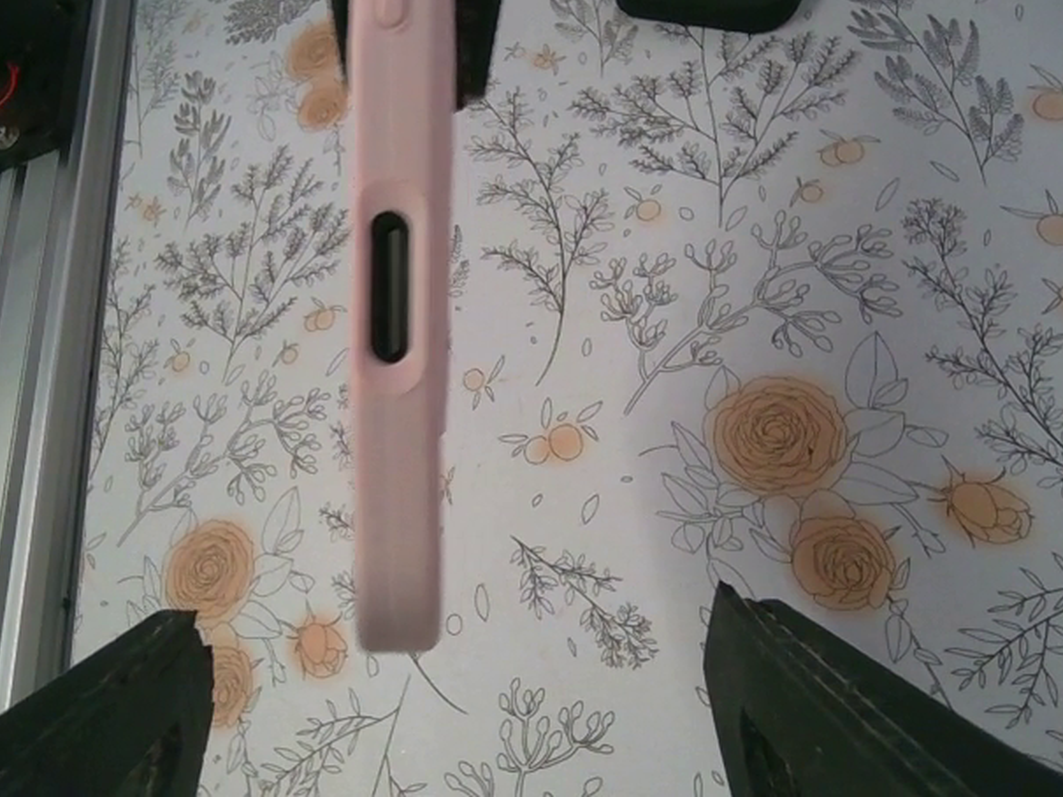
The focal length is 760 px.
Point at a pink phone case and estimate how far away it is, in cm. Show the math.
Position in the image: (383, 69)
Edge pixels: (352, 302), (447, 302)
Apparent size = 447 − 352 = 95 px
Physical size ≈ 1.2 cm
Distance from the camera = focal length × physical size ÷ apparent size = 760 × 1.2 ÷ 95 = 9.6 cm
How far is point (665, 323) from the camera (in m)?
0.26
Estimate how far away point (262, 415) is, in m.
0.30
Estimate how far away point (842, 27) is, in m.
0.28
